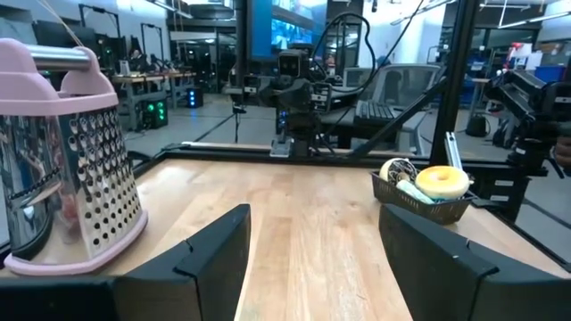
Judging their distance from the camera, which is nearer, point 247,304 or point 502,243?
point 247,304

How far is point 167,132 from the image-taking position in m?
4.237

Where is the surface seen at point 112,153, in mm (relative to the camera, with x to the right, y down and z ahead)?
(-218, -12, 358)

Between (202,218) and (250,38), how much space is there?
2.814 ft

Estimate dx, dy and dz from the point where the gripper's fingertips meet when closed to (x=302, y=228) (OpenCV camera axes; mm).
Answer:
(12, 85, 353)

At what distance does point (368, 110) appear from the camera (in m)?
1.043

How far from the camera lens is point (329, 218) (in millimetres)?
495

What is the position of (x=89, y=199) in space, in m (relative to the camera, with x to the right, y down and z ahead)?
(-0.225, 0.041, 0.324)

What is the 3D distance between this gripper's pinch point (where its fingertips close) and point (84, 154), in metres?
0.314

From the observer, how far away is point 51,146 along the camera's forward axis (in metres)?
0.292

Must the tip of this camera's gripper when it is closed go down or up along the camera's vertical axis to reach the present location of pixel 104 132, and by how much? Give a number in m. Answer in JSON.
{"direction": "up", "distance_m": 0.056}

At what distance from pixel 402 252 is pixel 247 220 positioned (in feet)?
0.167

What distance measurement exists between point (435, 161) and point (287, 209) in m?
0.451

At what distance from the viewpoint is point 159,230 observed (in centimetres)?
44.3

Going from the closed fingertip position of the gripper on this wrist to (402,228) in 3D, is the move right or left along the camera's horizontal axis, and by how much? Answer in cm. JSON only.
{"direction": "right", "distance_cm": 2.5}

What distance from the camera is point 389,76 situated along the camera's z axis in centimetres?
170.0

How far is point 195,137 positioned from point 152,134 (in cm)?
70.8

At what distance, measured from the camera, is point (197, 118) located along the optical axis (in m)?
5.101

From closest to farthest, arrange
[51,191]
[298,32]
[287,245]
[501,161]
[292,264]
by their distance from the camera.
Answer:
[51,191] → [292,264] → [287,245] → [501,161] → [298,32]

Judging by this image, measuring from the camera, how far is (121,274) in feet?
1.139

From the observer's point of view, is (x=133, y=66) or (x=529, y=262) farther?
(x=133, y=66)

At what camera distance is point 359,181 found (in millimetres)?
662

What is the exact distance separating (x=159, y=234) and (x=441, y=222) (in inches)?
17.81

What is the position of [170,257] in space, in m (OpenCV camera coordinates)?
(-0.027, 0.022, 0.066)

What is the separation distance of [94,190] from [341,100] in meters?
1.082

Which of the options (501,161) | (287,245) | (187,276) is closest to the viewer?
(187,276)

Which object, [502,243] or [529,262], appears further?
[502,243]
